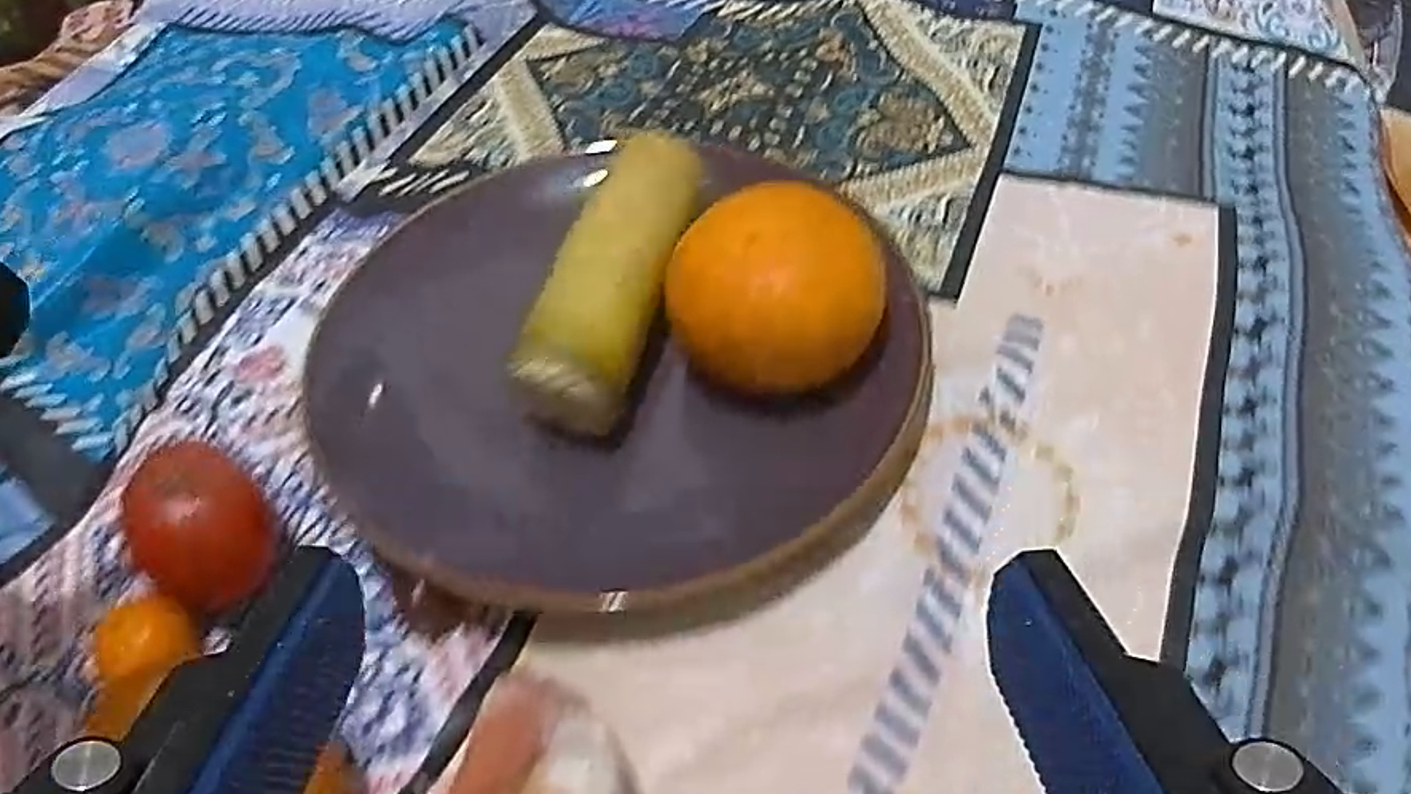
Measured side to side, is the orange at pixel <774, 287> larger than 3 cm?
=> yes
Depth estimate for the tomato at pixel <198, 525>, please.
=> The tomato at pixel <198, 525> sits about 24.4 cm away.
